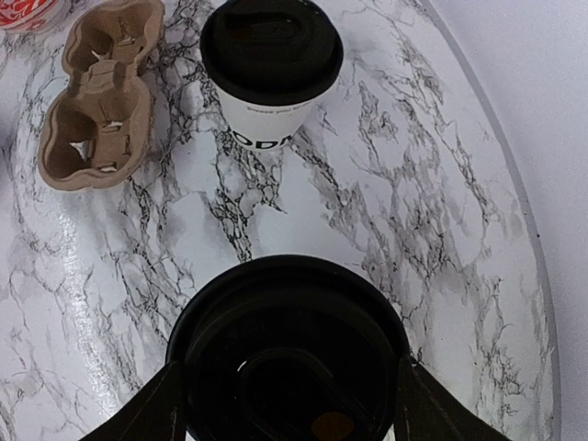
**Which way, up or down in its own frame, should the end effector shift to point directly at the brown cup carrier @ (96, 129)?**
up

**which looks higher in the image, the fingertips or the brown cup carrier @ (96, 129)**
the brown cup carrier @ (96, 129)

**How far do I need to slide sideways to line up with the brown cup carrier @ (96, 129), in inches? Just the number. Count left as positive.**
7.1

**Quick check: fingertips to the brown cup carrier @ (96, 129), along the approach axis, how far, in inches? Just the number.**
8.2

